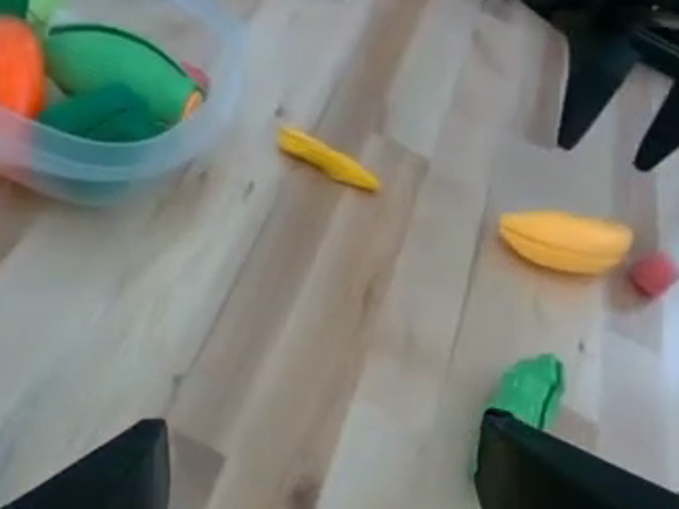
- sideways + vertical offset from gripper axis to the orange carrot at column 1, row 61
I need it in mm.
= left 131; up 65
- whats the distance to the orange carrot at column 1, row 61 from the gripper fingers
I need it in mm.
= 283
